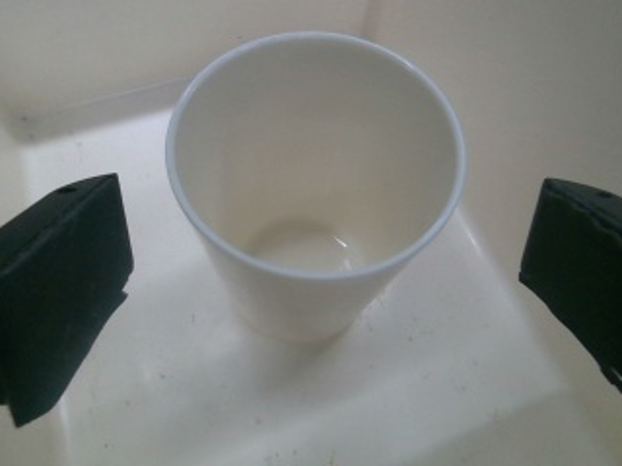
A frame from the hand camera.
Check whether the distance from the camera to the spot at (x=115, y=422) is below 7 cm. No.
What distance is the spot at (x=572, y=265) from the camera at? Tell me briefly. Maybe 8 cm.
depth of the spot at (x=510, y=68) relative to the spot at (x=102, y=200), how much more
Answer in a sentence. Depth difference is 8 cm.
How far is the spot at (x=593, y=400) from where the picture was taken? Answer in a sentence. The depth is 17 cm.
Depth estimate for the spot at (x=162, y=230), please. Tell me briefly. Approximately 20 cm.
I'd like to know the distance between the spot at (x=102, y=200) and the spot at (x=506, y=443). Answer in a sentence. That's roughly 18 cm.
